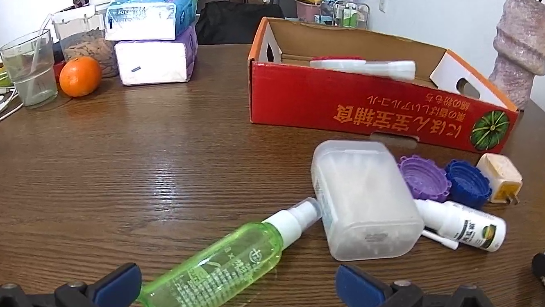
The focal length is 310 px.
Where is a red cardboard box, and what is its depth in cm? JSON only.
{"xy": [428, 109], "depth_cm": 26.4}
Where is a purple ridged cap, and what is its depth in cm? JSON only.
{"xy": [426, 180], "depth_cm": 22.9}
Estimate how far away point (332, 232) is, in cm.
18.2
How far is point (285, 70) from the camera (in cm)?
26.5
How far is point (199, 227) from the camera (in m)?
0.216
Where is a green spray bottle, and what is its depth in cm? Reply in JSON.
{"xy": [198, 285], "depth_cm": 14.9}
